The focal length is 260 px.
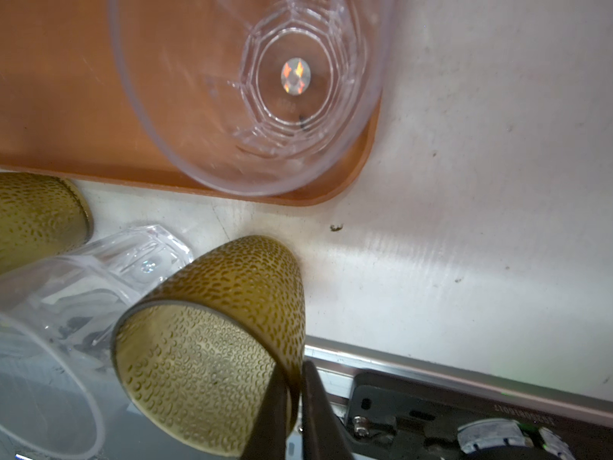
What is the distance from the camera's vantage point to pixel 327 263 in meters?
0.155

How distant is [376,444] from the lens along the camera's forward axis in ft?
0.610

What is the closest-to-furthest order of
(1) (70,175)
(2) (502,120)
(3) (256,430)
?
1. (3) (256,430)
2. (2) (502,120)
3. (1) (70,175)

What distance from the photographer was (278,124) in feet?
0.401

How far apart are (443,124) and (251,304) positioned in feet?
0.362

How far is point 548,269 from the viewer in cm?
13.6

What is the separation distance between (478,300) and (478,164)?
0.232ft

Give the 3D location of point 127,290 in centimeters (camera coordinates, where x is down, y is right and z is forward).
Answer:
(2.7, -8.6, 11.9)

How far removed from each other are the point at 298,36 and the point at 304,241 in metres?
0.094

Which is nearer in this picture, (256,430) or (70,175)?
(256,430)

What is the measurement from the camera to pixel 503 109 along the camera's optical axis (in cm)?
11.5

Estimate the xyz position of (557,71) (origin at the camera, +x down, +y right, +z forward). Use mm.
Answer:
(-58, 98, 108)

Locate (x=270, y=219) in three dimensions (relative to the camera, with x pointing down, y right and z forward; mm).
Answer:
(-6, -22, 150)

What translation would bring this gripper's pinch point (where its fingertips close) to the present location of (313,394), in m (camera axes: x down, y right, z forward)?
(-0.005, 0.009, -0.019)

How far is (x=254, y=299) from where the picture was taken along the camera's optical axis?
0.089 m

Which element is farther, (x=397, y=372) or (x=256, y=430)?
(x=397, y=372)

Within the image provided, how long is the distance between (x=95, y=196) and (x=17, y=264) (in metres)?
0.056

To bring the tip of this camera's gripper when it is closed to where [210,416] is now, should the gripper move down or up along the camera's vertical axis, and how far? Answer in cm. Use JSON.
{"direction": "down", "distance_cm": 2.7}

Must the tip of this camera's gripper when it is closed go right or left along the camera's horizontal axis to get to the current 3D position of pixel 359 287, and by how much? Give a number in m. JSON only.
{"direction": "right", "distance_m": 0.039}

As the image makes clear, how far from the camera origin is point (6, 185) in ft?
0.429

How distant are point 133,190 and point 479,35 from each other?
19.3 cm

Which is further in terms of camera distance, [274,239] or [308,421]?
[274,239]

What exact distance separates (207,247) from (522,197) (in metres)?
0.170

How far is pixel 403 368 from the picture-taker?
0.167 metres

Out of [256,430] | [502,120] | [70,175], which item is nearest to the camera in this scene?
[256,430]

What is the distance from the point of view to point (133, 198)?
0.525 ft

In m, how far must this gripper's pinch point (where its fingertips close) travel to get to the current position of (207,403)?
0.049
